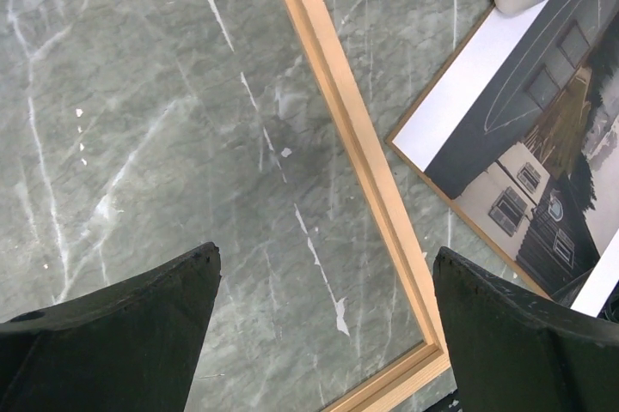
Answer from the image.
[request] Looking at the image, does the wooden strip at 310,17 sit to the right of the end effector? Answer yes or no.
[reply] no
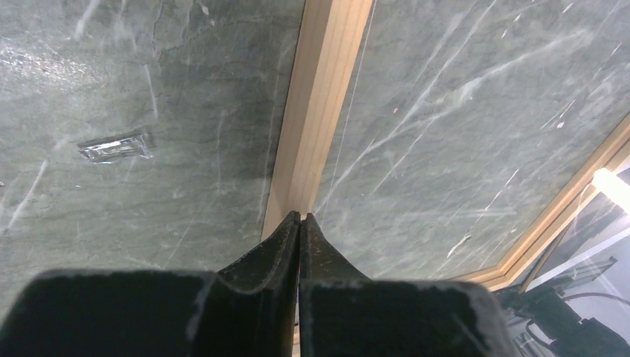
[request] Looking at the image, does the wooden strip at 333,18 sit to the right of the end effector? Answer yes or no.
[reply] yes
